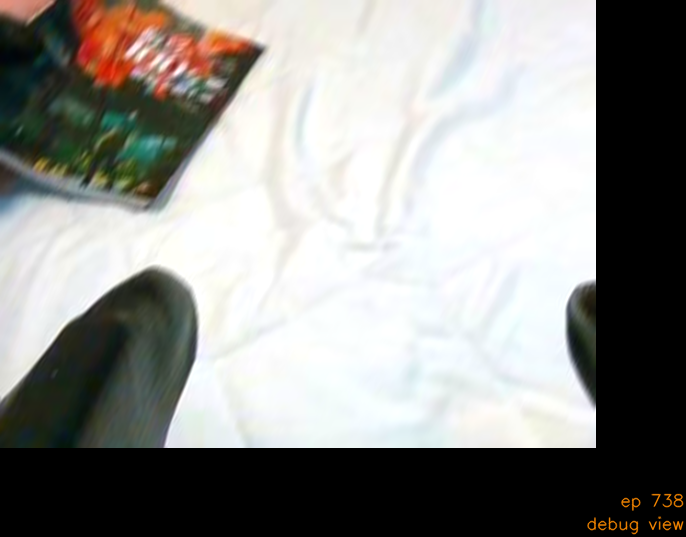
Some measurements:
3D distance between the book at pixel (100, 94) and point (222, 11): 17.4cm
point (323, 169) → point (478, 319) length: 14.0cm
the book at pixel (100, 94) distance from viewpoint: 42.9cm
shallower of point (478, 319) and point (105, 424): point (105, 424)
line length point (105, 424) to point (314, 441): 20.1cm
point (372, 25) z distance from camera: 47.7cm
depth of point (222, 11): 54.8cm
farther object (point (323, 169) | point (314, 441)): point (323, 169)
